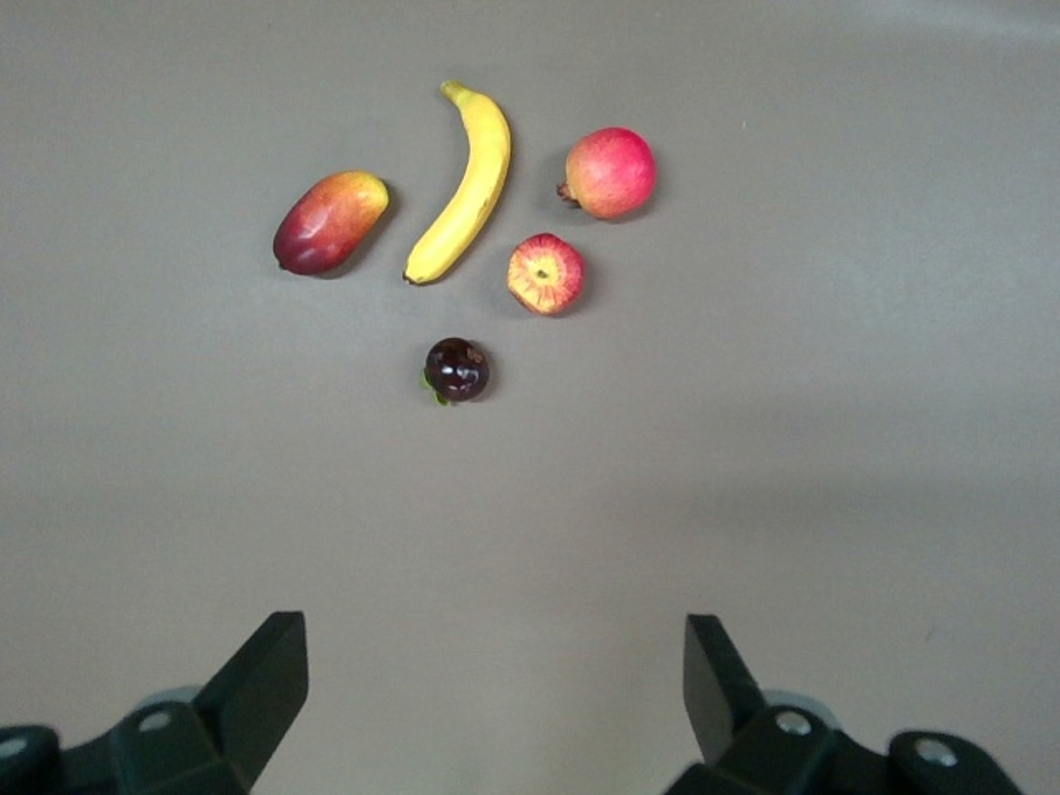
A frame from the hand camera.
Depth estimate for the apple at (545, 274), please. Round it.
I'd say 56 cm.
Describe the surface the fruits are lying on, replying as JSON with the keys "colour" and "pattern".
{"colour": "grey", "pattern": "plain"}
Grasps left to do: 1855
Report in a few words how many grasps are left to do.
1855 grasps
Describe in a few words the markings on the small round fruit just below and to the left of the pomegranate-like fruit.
Red streaks over pale yellow
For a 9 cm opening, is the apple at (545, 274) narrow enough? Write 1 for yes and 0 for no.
1
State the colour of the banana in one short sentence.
The banana is yellow.
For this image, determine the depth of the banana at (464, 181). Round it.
It's 58 cm away.
